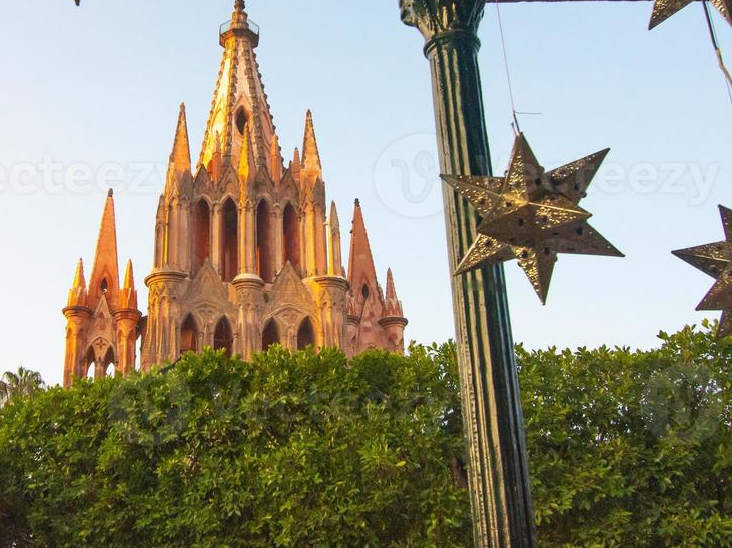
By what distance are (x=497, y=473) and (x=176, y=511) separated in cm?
1364

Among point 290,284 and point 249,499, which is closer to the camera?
point 249,499

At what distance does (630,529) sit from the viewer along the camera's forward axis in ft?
56.2

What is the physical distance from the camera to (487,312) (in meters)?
5.70

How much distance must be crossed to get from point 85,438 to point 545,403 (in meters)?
8.48

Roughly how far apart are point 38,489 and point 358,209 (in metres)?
33.1

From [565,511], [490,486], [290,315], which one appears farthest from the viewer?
[290,315]

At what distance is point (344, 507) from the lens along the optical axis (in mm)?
17539

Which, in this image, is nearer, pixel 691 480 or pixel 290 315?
pixel 691 480

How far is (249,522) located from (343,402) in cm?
281

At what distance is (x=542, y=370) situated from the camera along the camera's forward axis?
62.4ft

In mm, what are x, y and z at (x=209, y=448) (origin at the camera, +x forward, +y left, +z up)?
(18954, 2943, -3275)

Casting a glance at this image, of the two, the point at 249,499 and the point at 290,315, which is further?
the point at 290,315

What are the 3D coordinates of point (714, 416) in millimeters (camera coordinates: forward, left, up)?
(17799, -5631, -2306)

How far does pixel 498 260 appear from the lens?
565 centimetres

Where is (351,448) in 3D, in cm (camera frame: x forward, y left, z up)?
(1826, 29, -308)

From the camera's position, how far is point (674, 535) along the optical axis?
1703 cm

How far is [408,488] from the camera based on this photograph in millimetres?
17722

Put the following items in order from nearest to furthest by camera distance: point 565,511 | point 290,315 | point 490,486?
point 490,486 < point 565,511 < point 290,315

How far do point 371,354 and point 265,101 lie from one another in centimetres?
2917

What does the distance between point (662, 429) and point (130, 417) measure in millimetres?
9416

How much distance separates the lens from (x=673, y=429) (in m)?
17.8

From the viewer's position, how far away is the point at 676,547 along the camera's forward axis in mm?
16825
